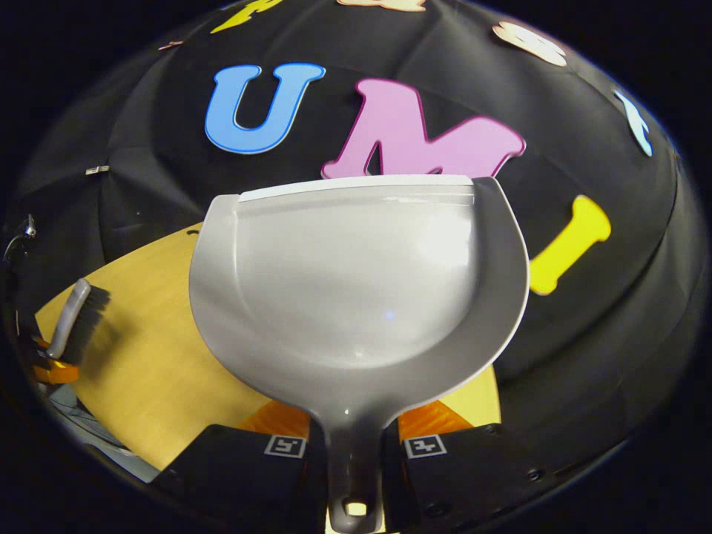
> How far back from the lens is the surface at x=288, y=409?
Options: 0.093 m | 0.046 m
0.093 m
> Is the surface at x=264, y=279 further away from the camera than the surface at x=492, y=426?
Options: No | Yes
Yes
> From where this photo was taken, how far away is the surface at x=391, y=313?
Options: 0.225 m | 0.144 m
0.144 m
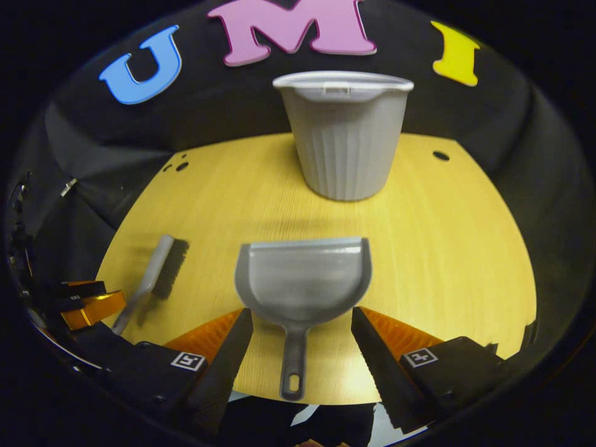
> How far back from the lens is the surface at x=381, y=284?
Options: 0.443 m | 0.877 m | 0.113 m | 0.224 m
0.224 m
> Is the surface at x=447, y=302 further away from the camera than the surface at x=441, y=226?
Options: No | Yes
No
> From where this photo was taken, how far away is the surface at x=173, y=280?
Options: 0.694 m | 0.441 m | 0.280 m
0.280 m
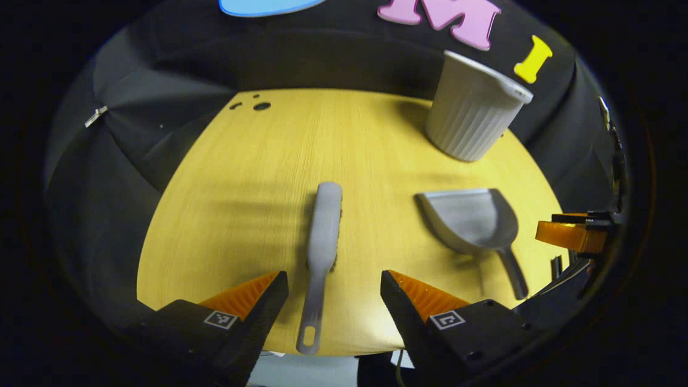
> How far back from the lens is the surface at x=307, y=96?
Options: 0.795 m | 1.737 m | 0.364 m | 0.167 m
0.364 m
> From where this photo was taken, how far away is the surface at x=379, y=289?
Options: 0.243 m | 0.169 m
0.169 m
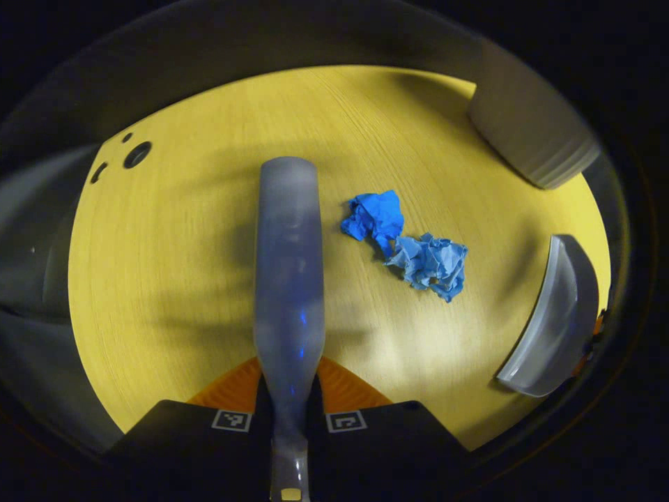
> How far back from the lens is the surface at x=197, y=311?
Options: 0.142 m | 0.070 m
0.142 m
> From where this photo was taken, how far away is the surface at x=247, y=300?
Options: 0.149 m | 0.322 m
0.149 m
